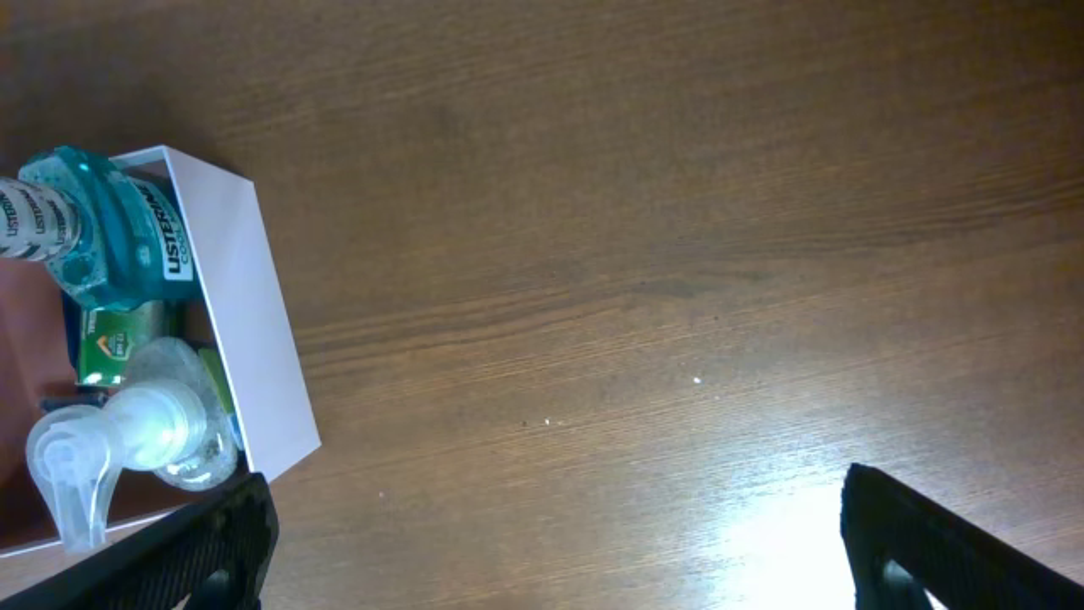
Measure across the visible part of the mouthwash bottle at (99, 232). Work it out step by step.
Real span ≈ 7.4 cm
Opposite edges: (99, 156), (99, 307)
Span in pixels = 307 − 156 = 151 px
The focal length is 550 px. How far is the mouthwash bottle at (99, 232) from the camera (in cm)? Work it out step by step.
Distance from the camera = focal length × real span ÷ span in pixels = 550 × 7.4 ÷ 151 = 27.0 cm
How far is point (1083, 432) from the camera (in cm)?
39.1
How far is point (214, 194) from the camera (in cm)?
32.4
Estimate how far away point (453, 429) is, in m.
0.39
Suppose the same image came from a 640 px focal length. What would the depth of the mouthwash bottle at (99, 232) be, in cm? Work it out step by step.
Distance from the camera = focal length × real span ÷ span in pixels = 640 × 7.4 ÷ 151 = 31.4 cm
